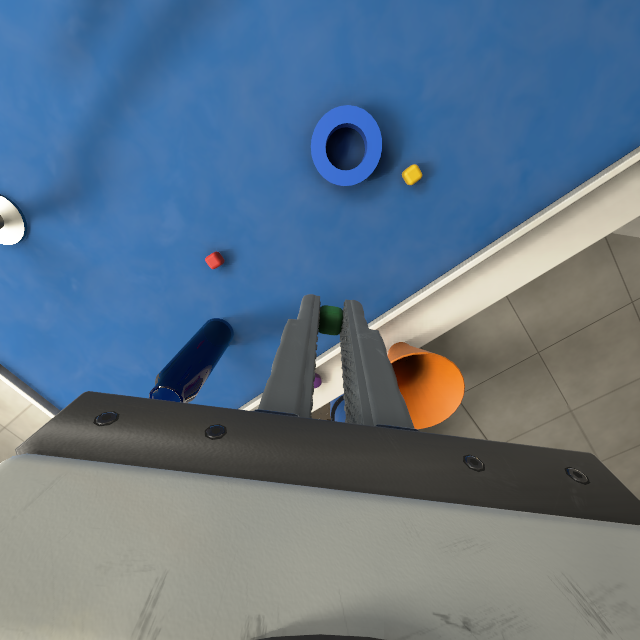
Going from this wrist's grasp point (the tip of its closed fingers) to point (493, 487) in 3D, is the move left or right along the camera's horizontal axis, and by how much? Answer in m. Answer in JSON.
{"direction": "right", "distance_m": 0.029}

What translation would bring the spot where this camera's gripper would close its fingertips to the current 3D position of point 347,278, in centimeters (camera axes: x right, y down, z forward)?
(2.6, -4.5, 16.4)

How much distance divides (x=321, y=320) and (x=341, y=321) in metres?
0.012

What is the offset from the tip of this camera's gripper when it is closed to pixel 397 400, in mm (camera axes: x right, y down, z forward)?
(20, 31, -101)

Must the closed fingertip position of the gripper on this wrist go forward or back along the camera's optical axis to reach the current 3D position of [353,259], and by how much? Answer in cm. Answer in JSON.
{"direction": "forward", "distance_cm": 15.5}

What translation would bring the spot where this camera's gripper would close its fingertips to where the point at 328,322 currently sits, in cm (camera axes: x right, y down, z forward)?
(-0.2, 0.5, -1.6)

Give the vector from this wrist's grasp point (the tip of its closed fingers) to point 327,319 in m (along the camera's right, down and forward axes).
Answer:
(-0.002, 0.004, -0.016)

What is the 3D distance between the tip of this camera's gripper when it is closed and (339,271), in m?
0.170

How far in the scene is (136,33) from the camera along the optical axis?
28.9cm

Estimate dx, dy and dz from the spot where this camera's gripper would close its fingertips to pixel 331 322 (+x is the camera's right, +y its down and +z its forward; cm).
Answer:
(0.0, 0.5, -1.6)

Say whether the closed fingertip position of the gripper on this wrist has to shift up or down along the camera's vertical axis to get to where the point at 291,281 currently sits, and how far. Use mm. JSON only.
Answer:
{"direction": "up", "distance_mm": 42}

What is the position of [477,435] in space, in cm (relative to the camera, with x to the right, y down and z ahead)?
(79.5, 58.3, 158.7)

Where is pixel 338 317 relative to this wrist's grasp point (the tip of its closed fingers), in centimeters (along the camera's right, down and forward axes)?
(0.5, 0.2, -1.7)

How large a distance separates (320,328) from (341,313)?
0.016m

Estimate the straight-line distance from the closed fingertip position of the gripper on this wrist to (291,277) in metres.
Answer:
0.177

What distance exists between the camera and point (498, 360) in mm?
1418

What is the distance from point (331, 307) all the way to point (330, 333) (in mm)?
17

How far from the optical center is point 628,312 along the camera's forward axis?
4.306 feet

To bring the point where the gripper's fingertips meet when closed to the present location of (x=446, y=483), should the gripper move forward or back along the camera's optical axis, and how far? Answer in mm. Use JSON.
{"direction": "back", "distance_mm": 143}

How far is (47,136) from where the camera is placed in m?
0.323
